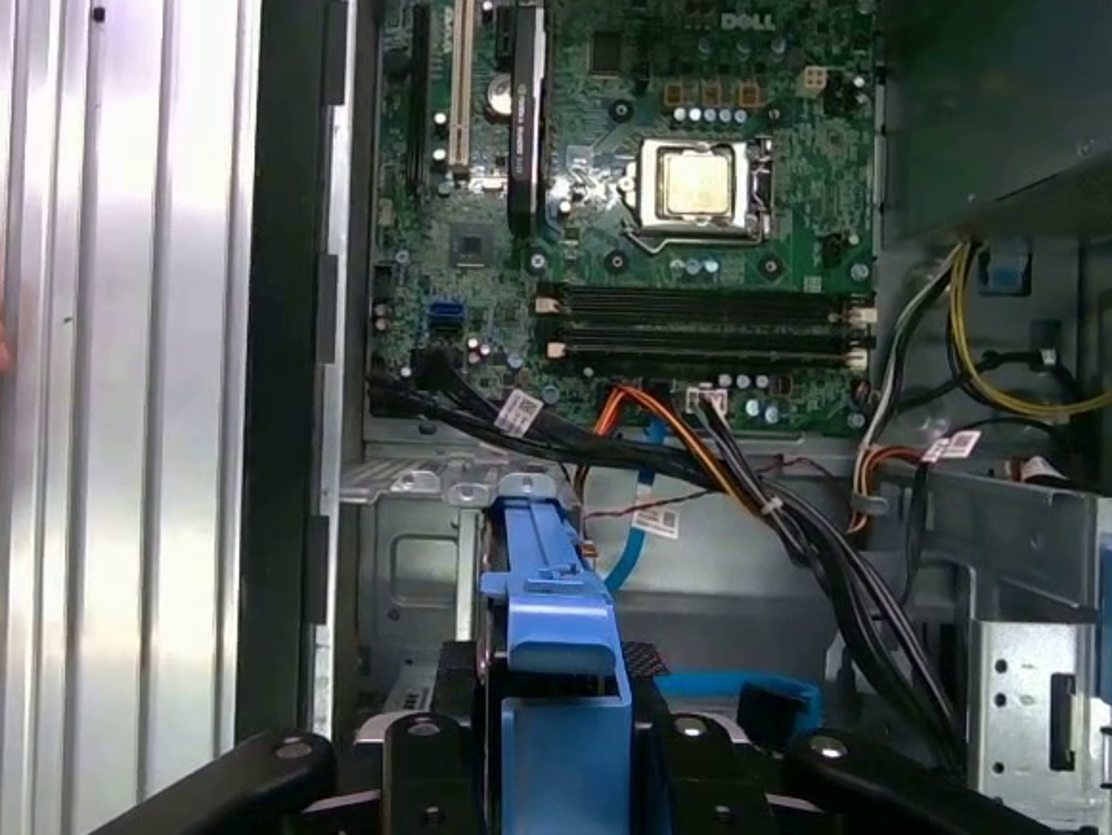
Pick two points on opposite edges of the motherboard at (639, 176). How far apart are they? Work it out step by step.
Physical size ~ 24.5 cm
Opposite edges: (377, 165), (871, 187)
Apparent size = sqrt((871 - 377)**2 + (187 - 165)**2) = 494 px
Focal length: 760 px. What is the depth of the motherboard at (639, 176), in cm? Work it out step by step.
Distance = focal length * physical size / apparent size = 760 * 24.5 / 494 = 37.7 cm
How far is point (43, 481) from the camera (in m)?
0.400
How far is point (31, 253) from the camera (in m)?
0.402
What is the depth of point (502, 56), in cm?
37.3
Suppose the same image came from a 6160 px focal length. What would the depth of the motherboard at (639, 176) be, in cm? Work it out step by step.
Distance = focal length * physical size / apparent size = 6160 * 24.5 / 494 = 305.5 cm
